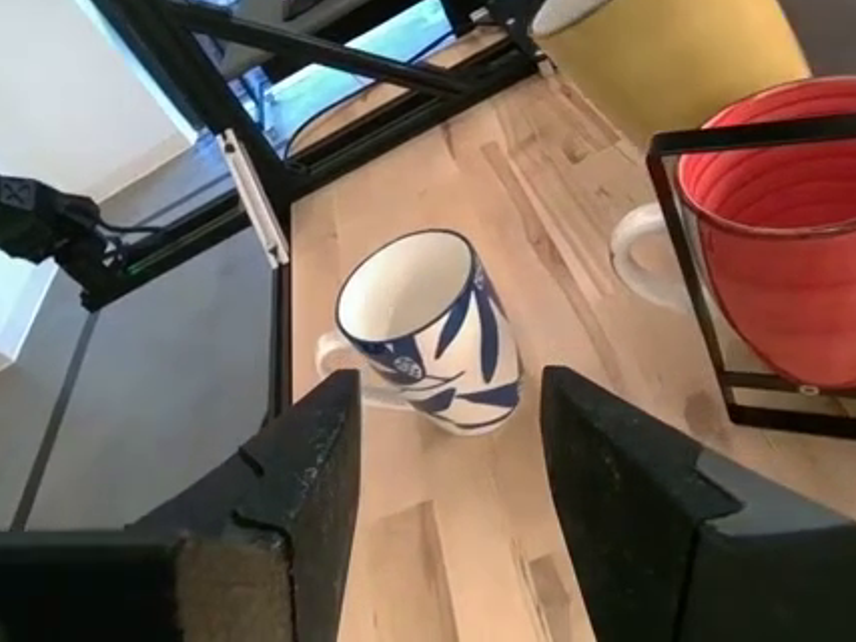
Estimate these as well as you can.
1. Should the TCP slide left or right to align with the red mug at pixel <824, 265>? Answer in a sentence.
To grasp the red mug at pixel <824, 265>, the jaws have to slide right.
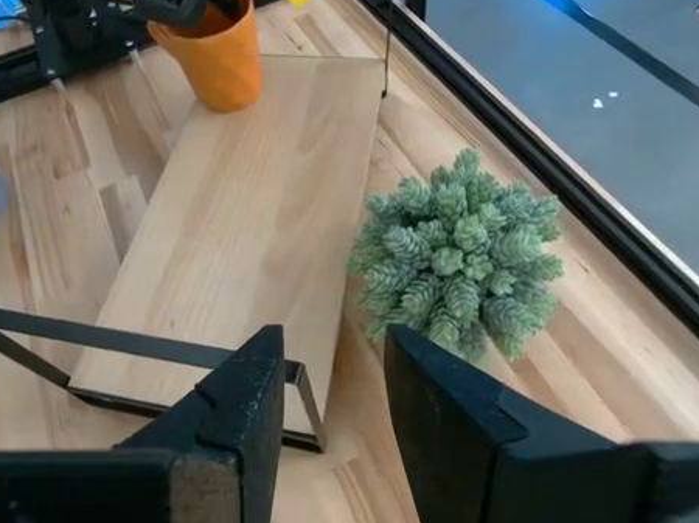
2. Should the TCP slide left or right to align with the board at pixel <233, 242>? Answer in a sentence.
To grasp the board at pixel <233, 242>, the jaws have to slide left.
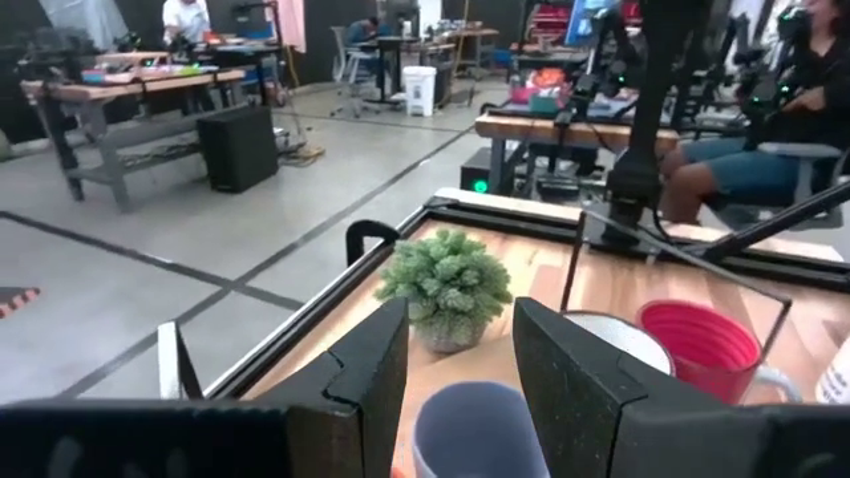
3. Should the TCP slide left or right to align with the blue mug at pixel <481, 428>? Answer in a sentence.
To grasp the blue mug at pixel <481, 428>, the jaws have to slide right.
